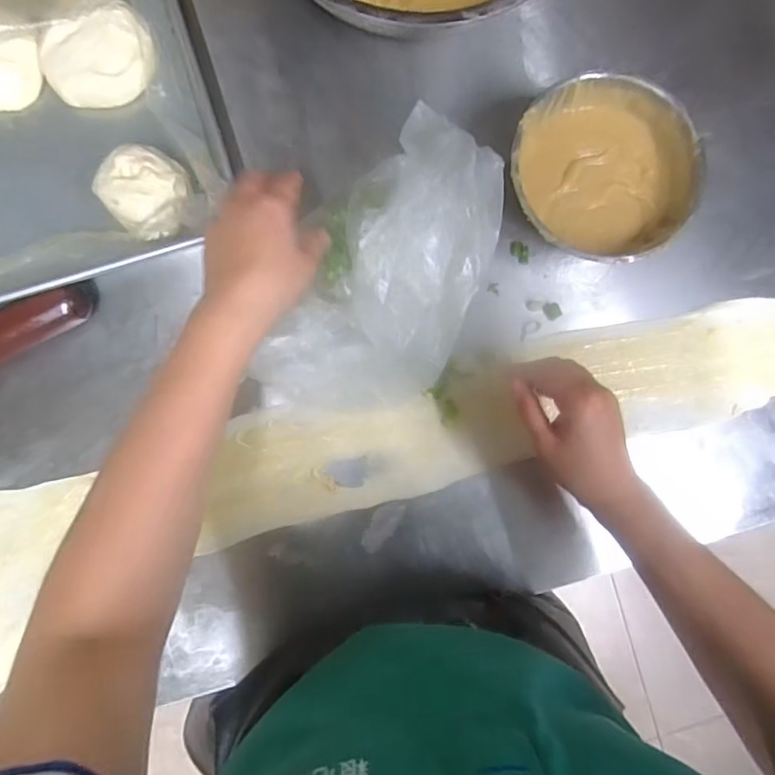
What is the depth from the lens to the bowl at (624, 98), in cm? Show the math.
Edge pixels: (509, 167), (706, 167)
True size across the line of sight ~ 17.8 cm
Size in pixels = 706 - 509 = 197 px
Focal length ~ 570 px
Distance from the camera = focal length * true size / size in pixels = 570 * 17.8 / 197 = 51.5 cm
